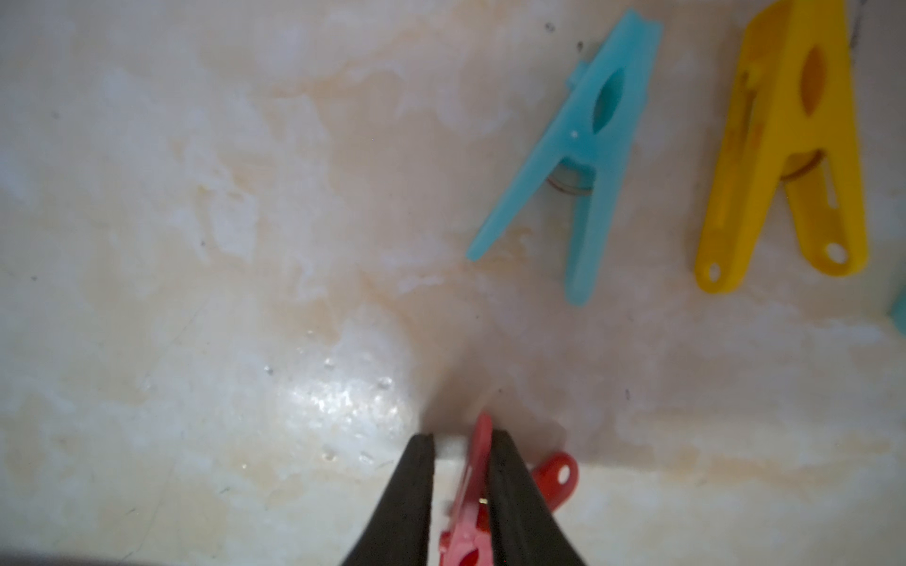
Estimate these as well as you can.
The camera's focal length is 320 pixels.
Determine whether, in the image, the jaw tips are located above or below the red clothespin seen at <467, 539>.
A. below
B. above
B. above
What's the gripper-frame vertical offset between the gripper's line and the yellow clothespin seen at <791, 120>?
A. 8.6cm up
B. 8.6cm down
A. 8.6cm up
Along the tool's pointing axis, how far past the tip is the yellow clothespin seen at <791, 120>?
0.9cm
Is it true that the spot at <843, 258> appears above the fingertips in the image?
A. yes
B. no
A. yes
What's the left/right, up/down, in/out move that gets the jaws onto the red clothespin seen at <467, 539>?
0.3cm right, then 1.8cm down, then 1.1cm back
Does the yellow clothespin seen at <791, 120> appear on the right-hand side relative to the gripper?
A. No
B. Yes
B. Yes
